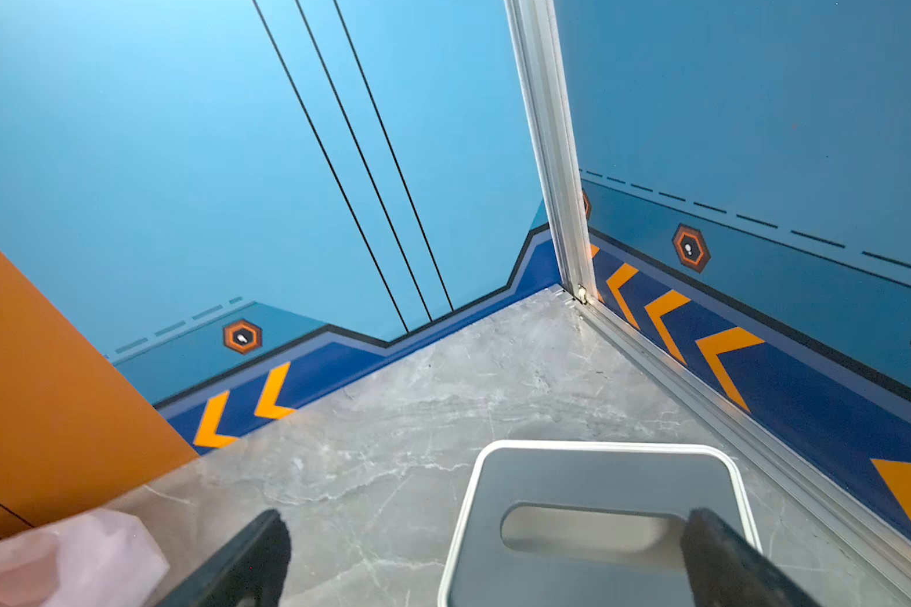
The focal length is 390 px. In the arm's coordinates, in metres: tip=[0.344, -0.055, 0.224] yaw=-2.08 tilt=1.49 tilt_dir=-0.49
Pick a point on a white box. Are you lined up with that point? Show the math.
White box: at (580, 492)
Where the gripper would land if lowered vertically: below the image
Gap right in the image ≈ 0.021 m
Gap up in the image ≈ 0.108 m
Image right, in the arm's axes = (cos(yaw), sin(yaw)) = (cos(-2.08), sin(-2.08)) = (-0.487, -0.873)
Image up, in the arm's axes = (-sin(yaw), cos(yaw)) = (0.873, -0.487)
Move = gap right × image right + gap up × image up = 0.021 × (-0.487, -0.873) + 0.108 × (0.873, -0.487) = (0.084, -0.071) m
Goal = tip + move = (0.344, -0.055) + (0.084, -0.071) = (0.428, -0.126) m
Distance to move = √(0.084² + (-0.071)²) = 0.110 m
Lined up (within 0.02 m)? 0.110 ≥ 0.02, so no
